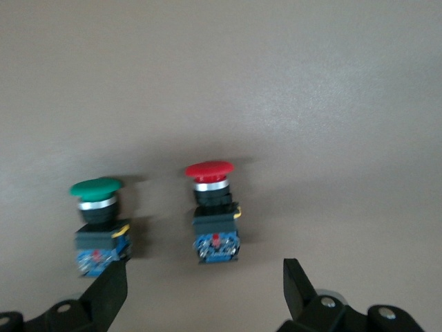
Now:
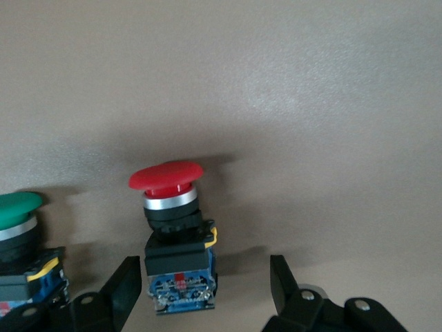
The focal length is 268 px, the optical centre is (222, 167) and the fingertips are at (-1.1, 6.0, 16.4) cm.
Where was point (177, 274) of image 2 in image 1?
[214, 234]
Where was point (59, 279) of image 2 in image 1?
[126, 241]
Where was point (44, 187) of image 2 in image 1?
[120, 176]
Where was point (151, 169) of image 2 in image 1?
[197, 164]
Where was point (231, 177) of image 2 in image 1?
[251, 173]
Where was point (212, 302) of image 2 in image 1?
[236, 255]
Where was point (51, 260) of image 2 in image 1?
[124, 225]
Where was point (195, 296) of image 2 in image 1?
[225, 251]
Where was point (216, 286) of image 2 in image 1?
[240, 244]
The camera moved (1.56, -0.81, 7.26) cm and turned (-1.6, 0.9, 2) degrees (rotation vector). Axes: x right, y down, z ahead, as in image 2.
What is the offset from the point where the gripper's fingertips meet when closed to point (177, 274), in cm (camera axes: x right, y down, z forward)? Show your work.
Match in image 1: (214, 234)
Lens distortion: small
Corrected for the turn = (214, 234) rotated by (1.6, -0.9, -2) degrees = (212, 226)
Parallax in y = 226 - 274 = -48 px
Pixels from centre = 226 - 167 = 59 px
Depth = (focal length * move down - pixels from centre * move ahead) / parallax = (268 * (-0.81) - 59 * 7.26) / (-48) = (-217.08 - 428.34) / (-48) = -645.42 / (-48) = 13.4 cm
Right of the camera = (x - centre x) * depth / focal length = (177 - 222) * 13.4 / 268 = -2.2 cm
Down from the camera = (y - centre y) * depth / focal length = (274 - 167) * 13.4 / 268 = 5.3 cm
Offset = (right, down, depth) - fingertips = (-2.2, 5.3, 13.4) - (-1.1, 6.0, 16.4) = (-1.1, -0.7, -3.0) cm
Between the fingers? maybe
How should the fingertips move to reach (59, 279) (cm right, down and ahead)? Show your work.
Match in image 1: (126, 241)
Lens distortion: small
Corrected for the turn = (126, 241) rotated by (1.6, -0.9, -2) degrees = (124, 237)
Parallax in x = 124 - 59 = 65 px
Pixels from centre = 124 - 222 = -98 px
Depth = (focal length * move right - pixels from centre * move ahead) / parallax = (268 * 1.56 - (-98) * 7.26) / 65 = (418.08 - (-711.48)) / 65 = 1129.56 / 65 = 17.4 cm
Right of the camera ~ -10.8 cm
Down from the camera ~ 7.4 cm
Offset = (right, down, depth) - fingertips = (-10.8, 7.4, 17.4) - (-1.1, 6.0, 16.4) = (-9.7, 1.4, 1.0) cm
Between the fingers? no
